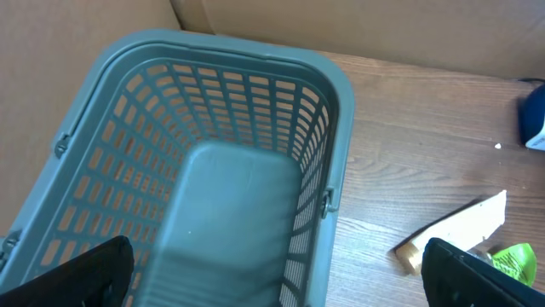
Are the camera and the spot at 17,208 separated by more than 80 centimetres?
No
What is the true 3D distance from the spot at 412,172 to the spot at 433,76 (centimeters)? Roughly is fine. Say it as you would aloud.
Twenty-four centimetres
For this image, determine the depth of the spot at 412,172. (in centimeters) Roughly is fine. Say it as you would aloud.
Fifty-four centimetres
How far does the camera sit from the spot at 65,127 (centimeters)? Roughly is fine. Say it as you would aloud.
Twenty-seven centimetres
Find the distance between the spot at 433,76 and the camera. (in centimeters) Roughly is fine. Say it as you would aloud.
Sixty-two centimetres
How long would a straight line from the spot at 275,167 to the spot at 118,153 be (centimeters)? Roughly is fine. Say it as you would aloud.
Twenty-seven centimetres
Let me know the depth of the spot at 118,153. (in centimeters) Roughly is fine. Say it as you would aloud.
Thirty-five centimetres
The spot at 464,286 closer than 10 centimetres to the lens?
Yes
